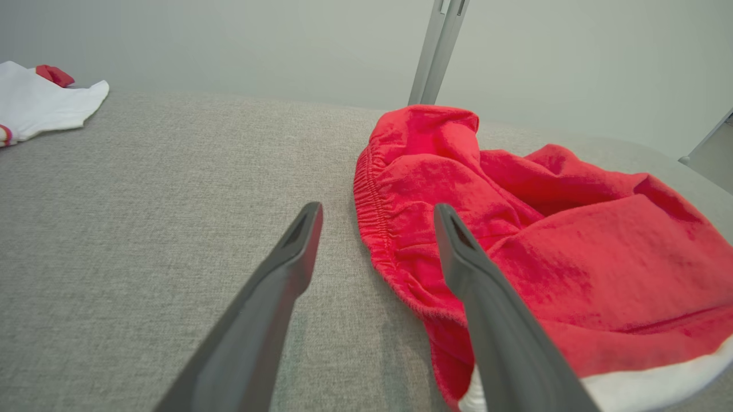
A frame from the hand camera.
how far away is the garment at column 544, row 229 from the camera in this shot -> 0.156 meters
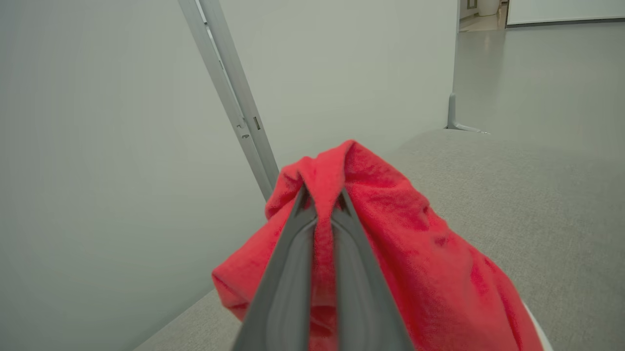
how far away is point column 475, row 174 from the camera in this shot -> 0.459 meters
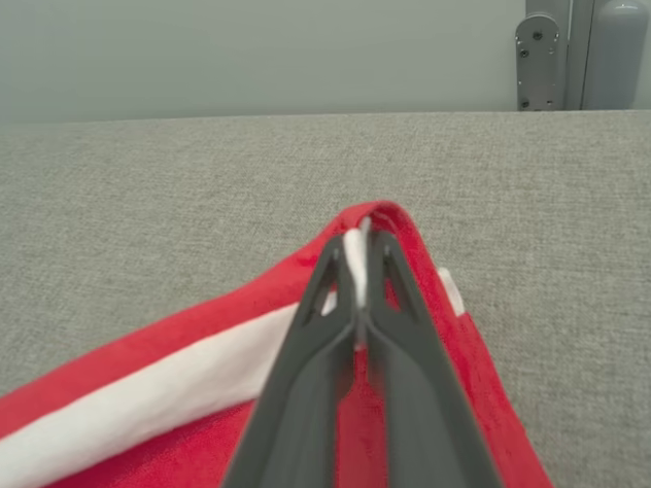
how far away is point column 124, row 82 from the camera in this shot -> 0.623 meters
